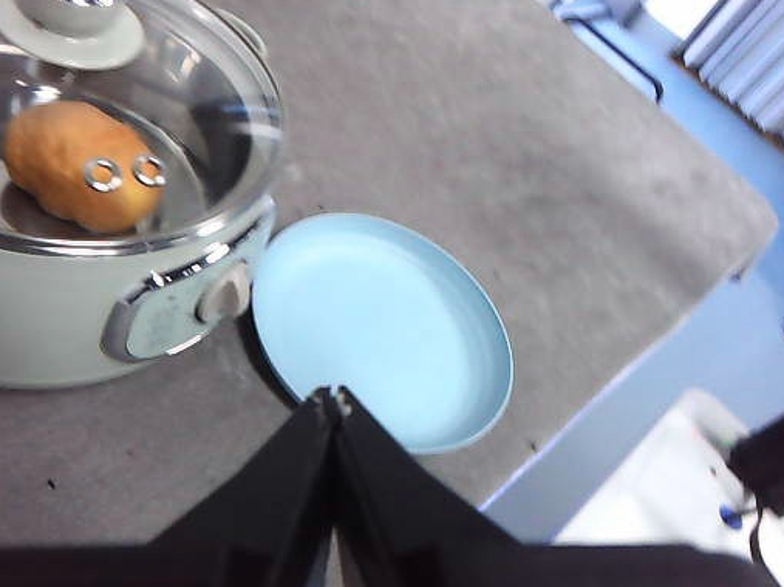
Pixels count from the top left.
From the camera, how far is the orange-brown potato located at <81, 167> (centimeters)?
37.3 cm

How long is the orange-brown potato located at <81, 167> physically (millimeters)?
95 mm

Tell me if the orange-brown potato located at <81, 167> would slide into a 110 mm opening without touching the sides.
yes

